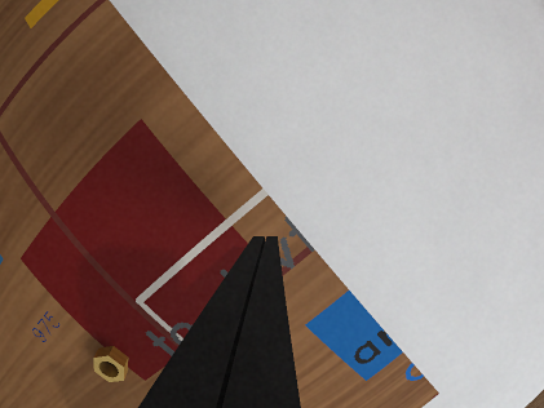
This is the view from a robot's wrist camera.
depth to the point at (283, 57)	11 cm
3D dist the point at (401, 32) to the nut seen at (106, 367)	21 cm
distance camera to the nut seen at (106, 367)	13 cm
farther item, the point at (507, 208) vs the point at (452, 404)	the point at (452, 404)
